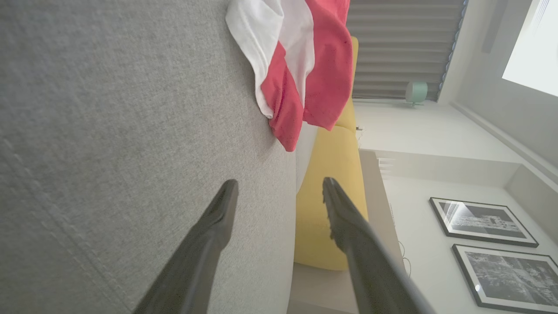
1. In terms of depth, which comes first from the camera: the spot at (439,230) or the spot at (454,158)? Use a full sentence.
Of the spot at (439,230) and the spot at (454,158), the lower depth value goes to the spot at (439,230).
2. Say the depth of the spot at (93,188). Use a full sentence.
The camera sees the spot at (93,188) at a depth of 10 centimeters.
3. Depth estimate for the spot at (72,93), please. Use a full sentence.
The z-distance from the camera to the spot at (72,93) is 9 centimeters.
